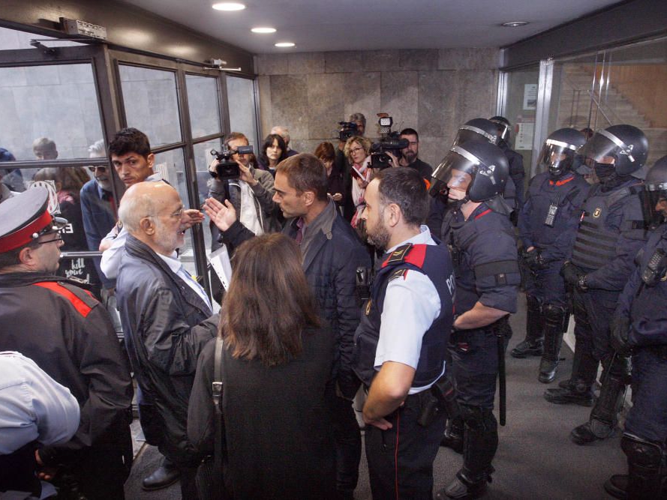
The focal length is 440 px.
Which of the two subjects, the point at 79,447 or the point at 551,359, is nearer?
the point at 79,447

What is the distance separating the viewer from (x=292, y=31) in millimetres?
4849

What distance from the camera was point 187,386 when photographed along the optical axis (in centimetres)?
202

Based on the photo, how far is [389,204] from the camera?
1862 mm

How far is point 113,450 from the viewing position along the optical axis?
1943 millimetres

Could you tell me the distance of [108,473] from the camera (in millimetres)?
1951

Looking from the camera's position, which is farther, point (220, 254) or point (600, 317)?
point (600, 317)

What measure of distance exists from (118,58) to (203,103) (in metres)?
2.54

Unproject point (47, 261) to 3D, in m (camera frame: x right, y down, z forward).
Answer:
(-1.13, 0.04, 1.78)

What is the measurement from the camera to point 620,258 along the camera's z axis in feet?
9.36

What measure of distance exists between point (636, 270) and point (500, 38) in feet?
14.8

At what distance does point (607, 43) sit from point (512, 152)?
1.54 meters

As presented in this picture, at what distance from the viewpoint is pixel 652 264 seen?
7.41 feet

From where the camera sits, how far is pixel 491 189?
2.52 m

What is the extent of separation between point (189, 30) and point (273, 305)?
4.02m

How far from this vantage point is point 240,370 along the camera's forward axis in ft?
4.73

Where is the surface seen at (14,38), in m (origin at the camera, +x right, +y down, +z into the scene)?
(-2.21, -1.47, 3.13)

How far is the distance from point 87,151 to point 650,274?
3.85 metres

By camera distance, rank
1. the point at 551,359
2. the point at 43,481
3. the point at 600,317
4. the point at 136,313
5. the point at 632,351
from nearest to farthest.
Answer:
the point at 43,481 < the point at 136,313 < the point at 632,351 < the point at 600,317 < the point at 551,359

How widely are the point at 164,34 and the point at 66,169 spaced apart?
1501mm

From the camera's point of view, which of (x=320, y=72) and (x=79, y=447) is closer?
(x=79, y=447)

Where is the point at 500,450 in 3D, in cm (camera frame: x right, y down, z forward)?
(114, 138, 297)

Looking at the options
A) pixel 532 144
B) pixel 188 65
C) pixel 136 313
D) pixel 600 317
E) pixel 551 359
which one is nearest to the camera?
pixel 136 313
